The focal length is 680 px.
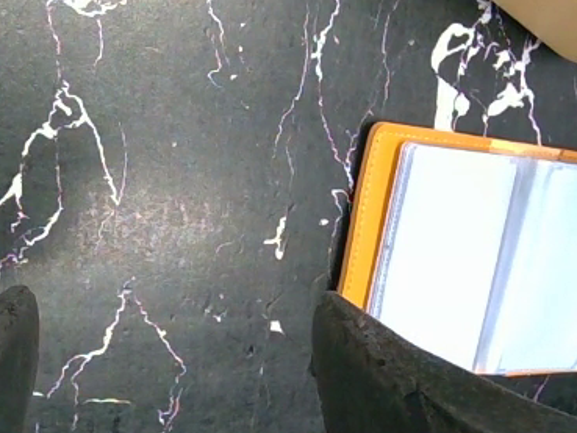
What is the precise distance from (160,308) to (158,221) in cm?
3.1

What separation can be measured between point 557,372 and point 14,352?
0.297 m

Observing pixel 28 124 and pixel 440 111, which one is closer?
pixel 28 124

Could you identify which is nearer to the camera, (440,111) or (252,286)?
(252,286)

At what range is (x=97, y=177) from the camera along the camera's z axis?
207mm

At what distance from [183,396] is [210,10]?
0.442 feet

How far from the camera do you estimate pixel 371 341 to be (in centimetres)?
11.3

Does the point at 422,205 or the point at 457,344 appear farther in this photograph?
the point at 457,344

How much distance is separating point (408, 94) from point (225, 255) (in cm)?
9.2

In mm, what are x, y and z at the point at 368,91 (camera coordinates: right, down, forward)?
(28, -45, 253)

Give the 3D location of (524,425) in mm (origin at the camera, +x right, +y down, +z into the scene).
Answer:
(26, 23, 80)

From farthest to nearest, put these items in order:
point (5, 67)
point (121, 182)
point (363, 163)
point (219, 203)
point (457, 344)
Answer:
point (457, 344) → point (363, 163) → point (219, 203) → point (121, 182) → point (5, 67)

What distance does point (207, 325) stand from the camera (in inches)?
9.47

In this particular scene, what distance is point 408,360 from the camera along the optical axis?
0.104m

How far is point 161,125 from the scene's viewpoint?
0.214 meters

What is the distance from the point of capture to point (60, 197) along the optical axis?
0.202m

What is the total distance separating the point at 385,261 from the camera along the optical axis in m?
0.262

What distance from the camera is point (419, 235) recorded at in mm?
266

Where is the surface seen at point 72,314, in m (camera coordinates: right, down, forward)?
(-0.070, 0.032, 0.213)

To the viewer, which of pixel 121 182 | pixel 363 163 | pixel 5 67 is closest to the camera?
pixel 5 67

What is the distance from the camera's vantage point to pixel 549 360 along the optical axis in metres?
0.316

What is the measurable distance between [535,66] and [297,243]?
0.126 m

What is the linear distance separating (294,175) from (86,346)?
0.094 metres
